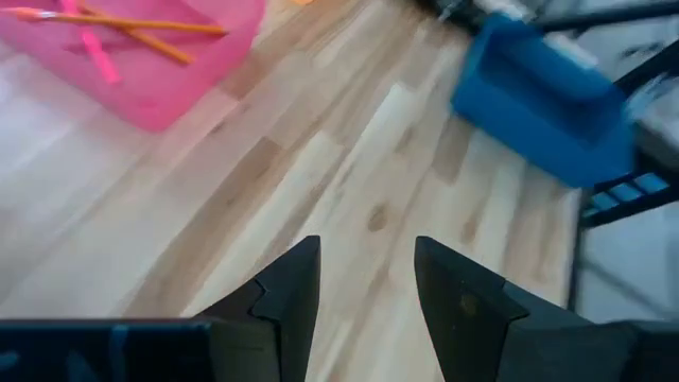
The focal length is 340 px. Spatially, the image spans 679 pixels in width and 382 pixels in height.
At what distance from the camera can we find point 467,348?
7.3 centimetres

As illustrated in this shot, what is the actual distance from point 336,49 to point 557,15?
1.140ft

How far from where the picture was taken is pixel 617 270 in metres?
1.782

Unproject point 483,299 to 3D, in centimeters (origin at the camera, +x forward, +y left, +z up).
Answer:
(6.7, -2.8, -2.1)

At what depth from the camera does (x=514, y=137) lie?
1.567 feet

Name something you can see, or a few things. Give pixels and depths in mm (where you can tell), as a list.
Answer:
- dark teal bin (541, 101): 568 mm
- pink bin (159, 85)

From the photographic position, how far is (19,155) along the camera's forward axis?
0.287m

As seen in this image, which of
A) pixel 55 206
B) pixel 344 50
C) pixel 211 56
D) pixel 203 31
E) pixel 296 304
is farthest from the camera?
pixel 344 50

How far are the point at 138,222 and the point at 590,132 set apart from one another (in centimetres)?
64.1

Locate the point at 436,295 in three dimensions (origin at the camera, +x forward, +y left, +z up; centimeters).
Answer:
(8.7, -2.4, -2.6)

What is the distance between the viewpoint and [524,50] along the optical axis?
0.550 m

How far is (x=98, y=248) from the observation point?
27.8 cm

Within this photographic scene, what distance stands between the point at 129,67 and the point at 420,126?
344 millimetres

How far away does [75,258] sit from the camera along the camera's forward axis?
10.65 inches

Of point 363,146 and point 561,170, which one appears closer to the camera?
point 363,146

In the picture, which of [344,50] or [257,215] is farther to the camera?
[344,50]

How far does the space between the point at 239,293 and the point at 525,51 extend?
2.066 feet

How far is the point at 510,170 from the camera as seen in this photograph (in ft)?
1.583
